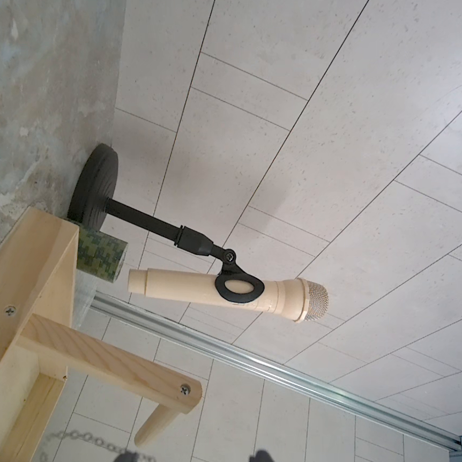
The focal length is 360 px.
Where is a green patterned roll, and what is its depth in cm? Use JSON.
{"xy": [102, 255], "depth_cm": 31.8}
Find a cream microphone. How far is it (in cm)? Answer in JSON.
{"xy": [183, 287], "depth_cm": 39.0}
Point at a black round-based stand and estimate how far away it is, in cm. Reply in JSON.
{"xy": [94, 188], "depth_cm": 34.2}
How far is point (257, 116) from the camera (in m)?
0.404
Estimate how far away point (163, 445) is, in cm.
70.2
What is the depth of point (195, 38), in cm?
35.9
